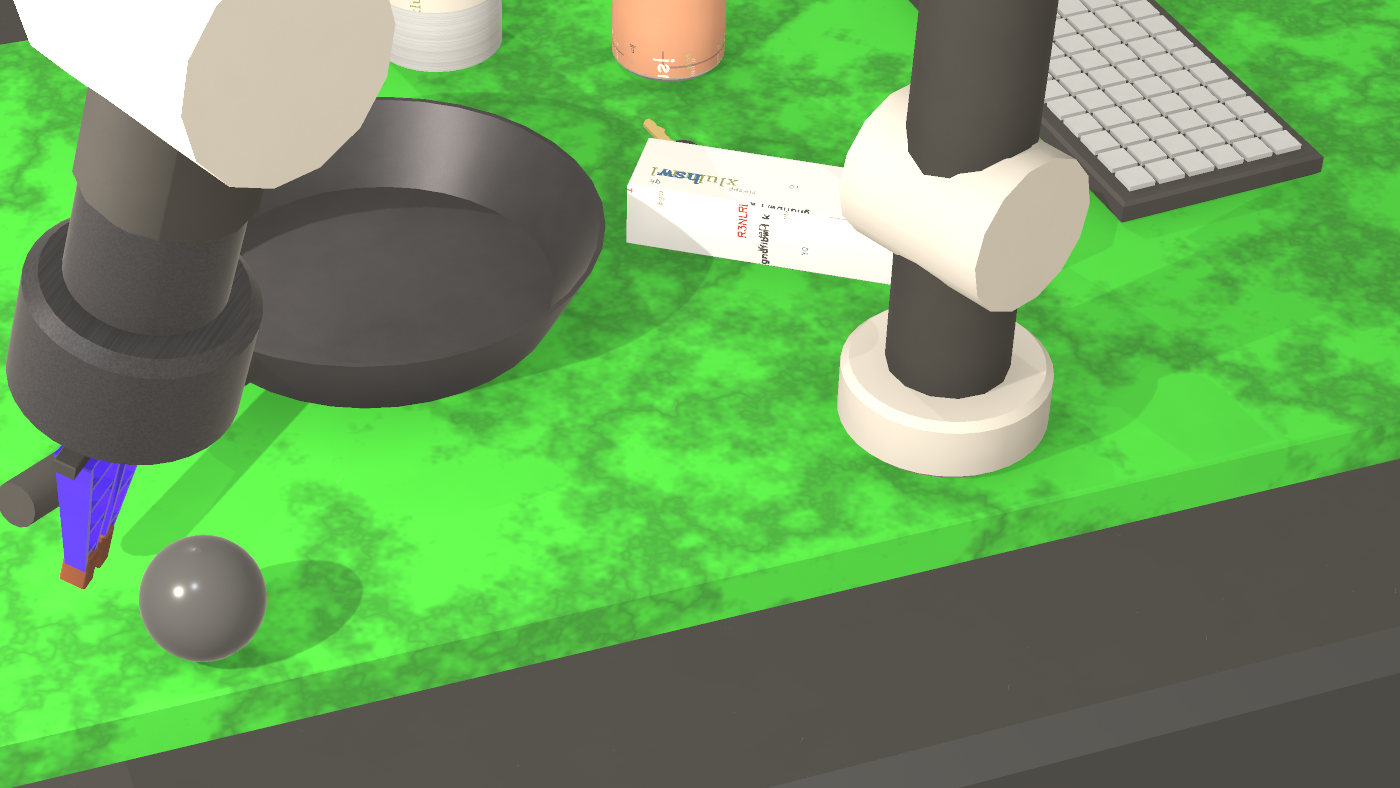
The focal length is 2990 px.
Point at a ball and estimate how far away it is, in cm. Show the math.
Location: (202, 598)
Edge pixels: (139, 598), (266, 598)
Apparent size = 266 - 139 = 127 px
Real size ≈ 5.5 cm
Depth = focal length * real size / apparent size = 2990 * 5.5 / 127 = 129.5 cm
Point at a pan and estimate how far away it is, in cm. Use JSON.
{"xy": [405, 265], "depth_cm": 158.1}
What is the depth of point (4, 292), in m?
1.560
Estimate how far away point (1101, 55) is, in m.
1.746
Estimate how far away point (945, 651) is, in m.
2.243
